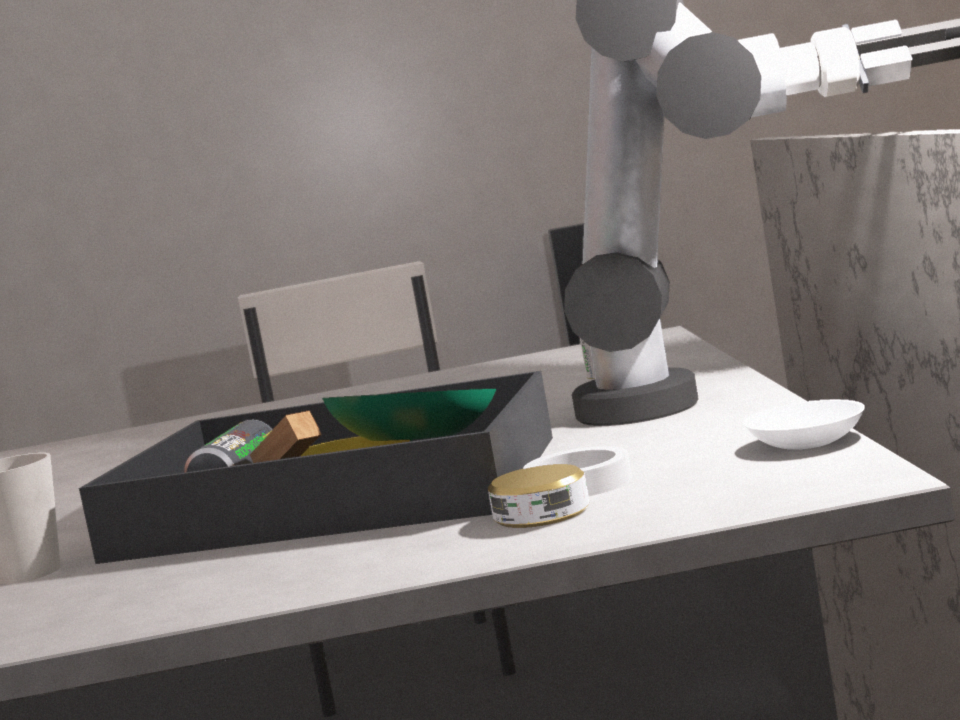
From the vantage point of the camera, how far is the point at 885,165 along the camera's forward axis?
5.535 feet

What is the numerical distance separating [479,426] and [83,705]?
2150mm

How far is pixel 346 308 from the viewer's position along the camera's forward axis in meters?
3.44

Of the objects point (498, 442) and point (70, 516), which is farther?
point (70, 516)

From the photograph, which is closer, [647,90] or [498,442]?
[498,442]

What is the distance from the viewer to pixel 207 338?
14.902 ft

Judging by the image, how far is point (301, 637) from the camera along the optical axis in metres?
1.19

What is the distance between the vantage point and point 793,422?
1469 mm

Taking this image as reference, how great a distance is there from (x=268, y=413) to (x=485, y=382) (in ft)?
0.82

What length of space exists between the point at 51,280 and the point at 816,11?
2444 mm

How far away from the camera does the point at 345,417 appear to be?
1.49 metres

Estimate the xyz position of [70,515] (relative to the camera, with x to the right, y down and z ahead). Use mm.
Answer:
(-456, 173, 1710)

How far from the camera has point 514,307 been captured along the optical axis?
4677 mm

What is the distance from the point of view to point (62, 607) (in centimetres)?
131.9

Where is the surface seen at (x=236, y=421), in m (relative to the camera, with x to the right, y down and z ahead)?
(-0.273, 0.069, 1.719)

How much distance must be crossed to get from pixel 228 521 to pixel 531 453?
310mm

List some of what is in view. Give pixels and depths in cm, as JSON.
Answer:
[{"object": "can", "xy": [538, 495], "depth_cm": 129.4}, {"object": "bowl", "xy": [804, 419], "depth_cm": 146.9}]
